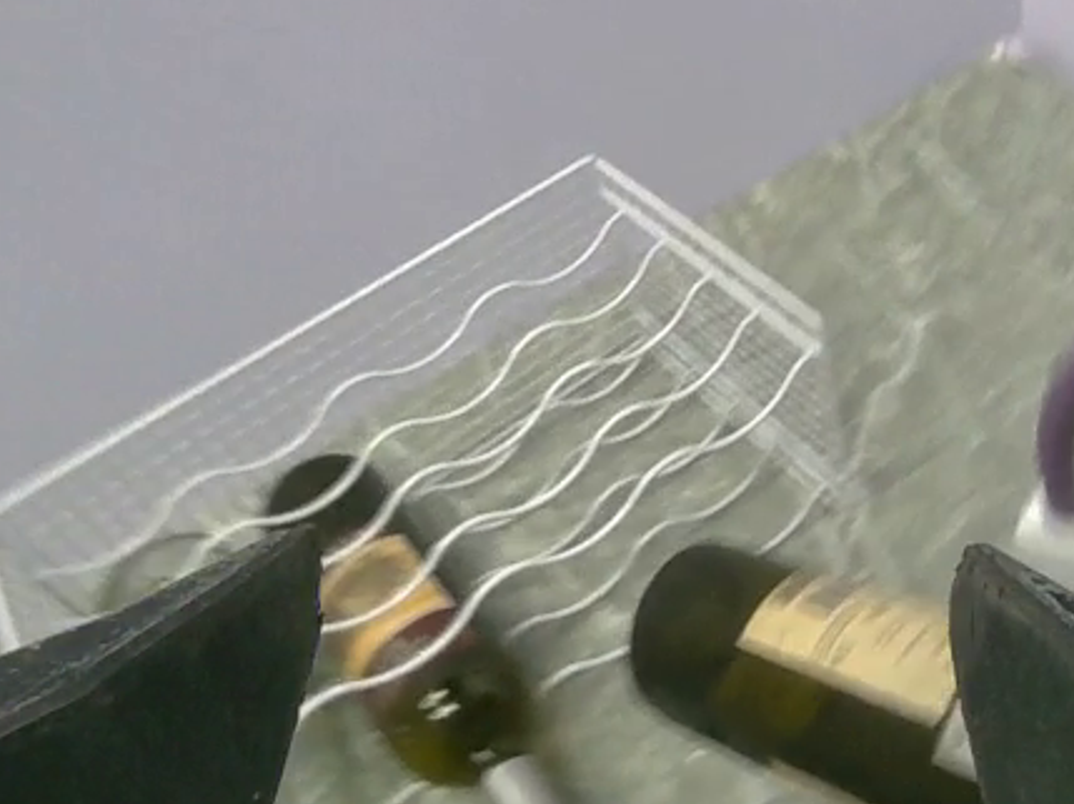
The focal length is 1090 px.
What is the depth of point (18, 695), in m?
0.087
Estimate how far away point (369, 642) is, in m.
0.516
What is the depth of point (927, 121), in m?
0.832
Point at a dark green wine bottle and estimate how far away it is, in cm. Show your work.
Position in the image: (787, 659)
Endpoints: (796, 773), (880, 591)
Apparent size = √((880 − 796)² + (773 − 591)²) = 200 px
Real size ≈ 6.6 cm
Depth = focal length × real size ÷ apparent size = 1090 × 6.6 ÷ 200 = 36.0 cm
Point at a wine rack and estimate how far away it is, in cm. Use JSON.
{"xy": [574, 334], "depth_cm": 74.3}
